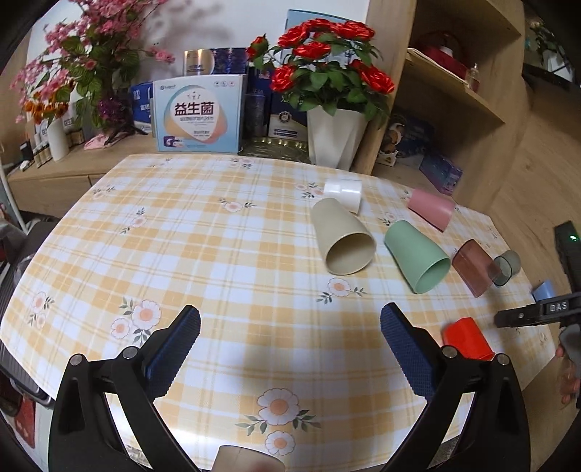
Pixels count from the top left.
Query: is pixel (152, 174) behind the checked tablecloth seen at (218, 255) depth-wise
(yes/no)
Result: yes
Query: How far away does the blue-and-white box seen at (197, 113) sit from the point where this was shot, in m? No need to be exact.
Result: About 0.51 meters from the camera.
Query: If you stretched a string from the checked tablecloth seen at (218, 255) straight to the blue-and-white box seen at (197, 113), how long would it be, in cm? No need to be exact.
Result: Somewhere around 47 centimeters.
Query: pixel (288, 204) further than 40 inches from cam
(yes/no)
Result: no
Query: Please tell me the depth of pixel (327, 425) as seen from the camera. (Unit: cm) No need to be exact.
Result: Somewhere near 15 centimeters.
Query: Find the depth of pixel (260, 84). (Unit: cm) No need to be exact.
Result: Roughly 59 centimeters from the viewpoint.
